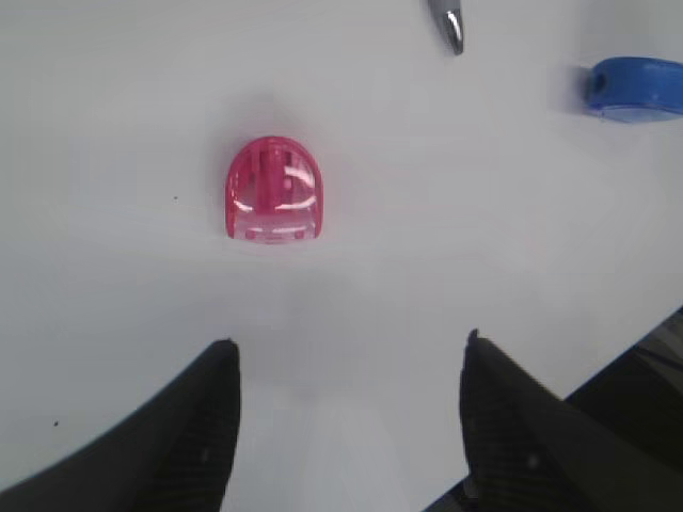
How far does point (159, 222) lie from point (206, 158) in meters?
0.03

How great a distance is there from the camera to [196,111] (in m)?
0.20

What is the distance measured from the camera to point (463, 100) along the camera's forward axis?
8.67 inches

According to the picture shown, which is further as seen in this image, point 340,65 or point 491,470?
point 340,65

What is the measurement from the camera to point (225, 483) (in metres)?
0.11

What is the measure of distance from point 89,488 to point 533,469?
0.208ft

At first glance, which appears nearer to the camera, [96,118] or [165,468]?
[165,468]

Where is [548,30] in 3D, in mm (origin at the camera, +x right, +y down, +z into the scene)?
(86, -88, 223)

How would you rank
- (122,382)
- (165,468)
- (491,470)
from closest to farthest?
(165,468), (491,470), (122,382)

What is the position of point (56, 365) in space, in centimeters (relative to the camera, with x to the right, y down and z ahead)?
(-11.1, 4.9, 20.4)

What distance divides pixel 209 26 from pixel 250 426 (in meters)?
0.16

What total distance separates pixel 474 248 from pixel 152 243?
0.13 meters

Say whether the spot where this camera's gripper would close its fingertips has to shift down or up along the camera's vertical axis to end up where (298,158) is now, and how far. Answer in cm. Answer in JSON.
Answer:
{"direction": "up", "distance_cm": 6.1}

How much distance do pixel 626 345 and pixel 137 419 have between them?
9.28 inches

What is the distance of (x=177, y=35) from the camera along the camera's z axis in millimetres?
198

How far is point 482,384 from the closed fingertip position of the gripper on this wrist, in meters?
0.03

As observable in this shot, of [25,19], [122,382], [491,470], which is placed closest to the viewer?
[491,470]

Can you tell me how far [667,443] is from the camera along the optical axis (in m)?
0.41

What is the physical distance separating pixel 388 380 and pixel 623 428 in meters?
0.28

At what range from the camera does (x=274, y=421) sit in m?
0.22

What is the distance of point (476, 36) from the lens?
0.22 metres

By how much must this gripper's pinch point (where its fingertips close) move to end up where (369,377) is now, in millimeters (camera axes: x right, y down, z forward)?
(9, 29, 108)

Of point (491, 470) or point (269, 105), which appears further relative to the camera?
point (269, 105)

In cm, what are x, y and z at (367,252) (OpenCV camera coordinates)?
(1.0, 0.6, 22.1)

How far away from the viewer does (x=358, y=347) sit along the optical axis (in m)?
0.23

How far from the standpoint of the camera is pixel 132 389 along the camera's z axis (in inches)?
8.29

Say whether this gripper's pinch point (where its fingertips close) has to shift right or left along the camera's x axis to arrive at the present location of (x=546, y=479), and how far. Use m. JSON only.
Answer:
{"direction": "right", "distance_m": 0.027}
